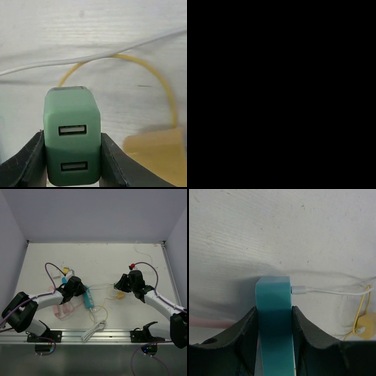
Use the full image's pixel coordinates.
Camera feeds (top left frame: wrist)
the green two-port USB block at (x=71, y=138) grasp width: 2.6 cm
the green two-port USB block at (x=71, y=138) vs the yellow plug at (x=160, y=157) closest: the green two-port USB block
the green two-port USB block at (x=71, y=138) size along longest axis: 5.2 cm
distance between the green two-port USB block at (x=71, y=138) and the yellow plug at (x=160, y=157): 8.6 cm
